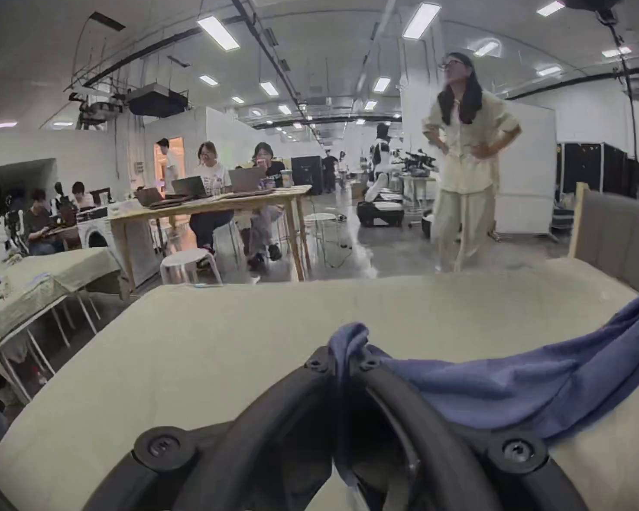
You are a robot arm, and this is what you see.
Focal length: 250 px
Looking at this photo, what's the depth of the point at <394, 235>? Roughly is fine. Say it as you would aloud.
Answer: Ten feet
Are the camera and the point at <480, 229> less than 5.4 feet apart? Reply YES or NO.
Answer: YES
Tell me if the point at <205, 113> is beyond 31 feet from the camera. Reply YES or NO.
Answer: NO
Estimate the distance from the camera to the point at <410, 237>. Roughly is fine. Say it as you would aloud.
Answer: Ten feet
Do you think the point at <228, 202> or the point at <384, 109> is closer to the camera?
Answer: The point at <228, 202>
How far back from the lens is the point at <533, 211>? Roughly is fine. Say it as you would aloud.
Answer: Eight feet
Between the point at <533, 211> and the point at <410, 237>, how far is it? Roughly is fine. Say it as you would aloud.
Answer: Six feet
